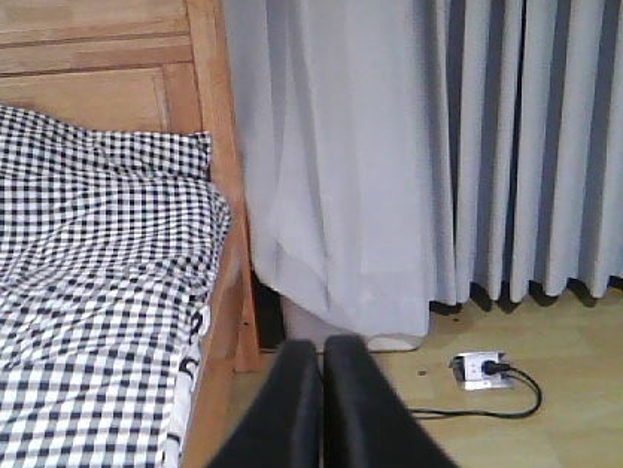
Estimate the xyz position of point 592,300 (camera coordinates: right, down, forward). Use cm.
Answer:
(73.2, 17.2, 194.0)

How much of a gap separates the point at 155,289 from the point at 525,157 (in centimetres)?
105.4

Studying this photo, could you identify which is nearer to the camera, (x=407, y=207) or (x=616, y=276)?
(x=407, y=207)

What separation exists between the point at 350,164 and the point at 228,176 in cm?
27.2

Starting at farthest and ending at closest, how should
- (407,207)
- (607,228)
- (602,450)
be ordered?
(607,228) > (407,207) > (602,450)

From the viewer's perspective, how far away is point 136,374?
82.8cm

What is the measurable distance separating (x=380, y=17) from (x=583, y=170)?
25.38 inches

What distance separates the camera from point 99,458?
28.72 inches

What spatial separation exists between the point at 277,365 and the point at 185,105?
1427 millimetres

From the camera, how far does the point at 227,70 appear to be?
57.42 inches

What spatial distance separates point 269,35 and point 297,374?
1.526 metres

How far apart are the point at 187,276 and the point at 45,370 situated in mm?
297

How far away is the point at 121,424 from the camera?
0.767m

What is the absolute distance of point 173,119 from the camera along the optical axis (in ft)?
4.907

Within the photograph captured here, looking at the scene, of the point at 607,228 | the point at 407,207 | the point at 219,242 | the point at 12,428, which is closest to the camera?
the point at 12,428

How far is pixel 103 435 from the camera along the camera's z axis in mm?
749

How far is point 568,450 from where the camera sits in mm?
1462

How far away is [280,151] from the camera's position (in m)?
1.616

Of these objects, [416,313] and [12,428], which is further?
[416,313]

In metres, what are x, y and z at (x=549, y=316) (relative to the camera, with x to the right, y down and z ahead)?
(0.602, 0.209, 1.886)

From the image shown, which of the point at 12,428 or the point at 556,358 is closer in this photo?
the point at 12,428

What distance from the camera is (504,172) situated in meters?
1.752

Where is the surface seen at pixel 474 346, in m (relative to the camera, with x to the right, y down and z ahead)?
(0.392, 0.270, 1.789)
